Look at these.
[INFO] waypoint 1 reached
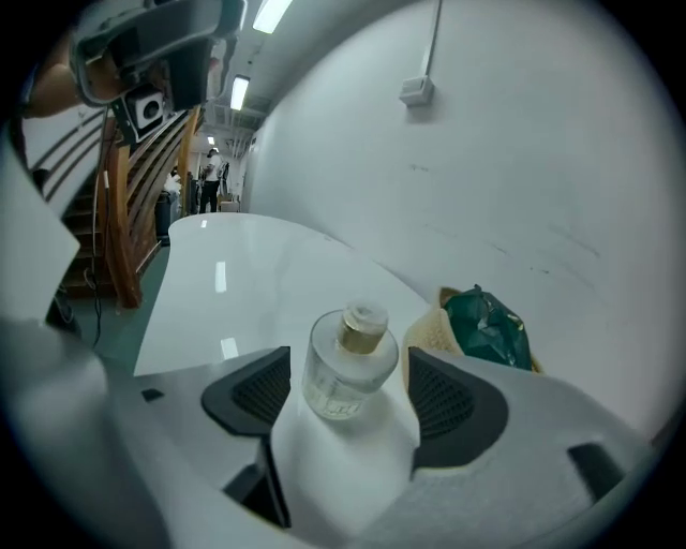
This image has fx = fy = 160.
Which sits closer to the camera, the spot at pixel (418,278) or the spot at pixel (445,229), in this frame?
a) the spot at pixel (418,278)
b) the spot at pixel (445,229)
b)
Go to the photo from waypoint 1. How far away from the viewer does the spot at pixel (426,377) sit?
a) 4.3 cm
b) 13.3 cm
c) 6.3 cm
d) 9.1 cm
c)
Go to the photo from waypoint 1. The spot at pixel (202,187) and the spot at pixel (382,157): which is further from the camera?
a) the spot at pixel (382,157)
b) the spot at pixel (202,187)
b)
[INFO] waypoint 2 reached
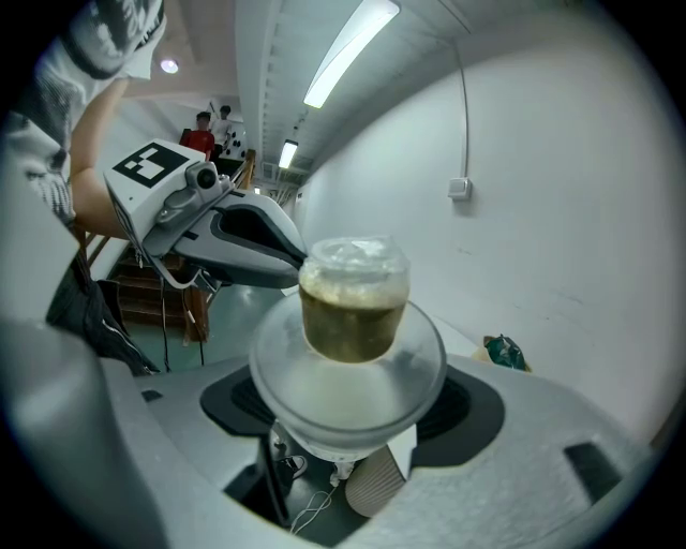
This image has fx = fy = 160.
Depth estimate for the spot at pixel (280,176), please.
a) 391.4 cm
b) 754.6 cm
a)
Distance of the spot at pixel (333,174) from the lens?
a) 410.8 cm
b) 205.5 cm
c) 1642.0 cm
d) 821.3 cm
b)
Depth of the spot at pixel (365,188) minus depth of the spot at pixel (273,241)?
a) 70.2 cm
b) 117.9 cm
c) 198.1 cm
b)
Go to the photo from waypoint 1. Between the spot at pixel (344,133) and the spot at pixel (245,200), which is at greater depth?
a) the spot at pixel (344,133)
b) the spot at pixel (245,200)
b)
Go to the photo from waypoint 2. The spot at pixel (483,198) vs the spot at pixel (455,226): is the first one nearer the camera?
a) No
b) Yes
b)
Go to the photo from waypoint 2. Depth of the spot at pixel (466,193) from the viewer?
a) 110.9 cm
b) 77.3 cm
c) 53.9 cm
c)
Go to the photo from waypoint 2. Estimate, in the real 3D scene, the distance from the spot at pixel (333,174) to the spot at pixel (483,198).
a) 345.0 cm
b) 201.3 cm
b)
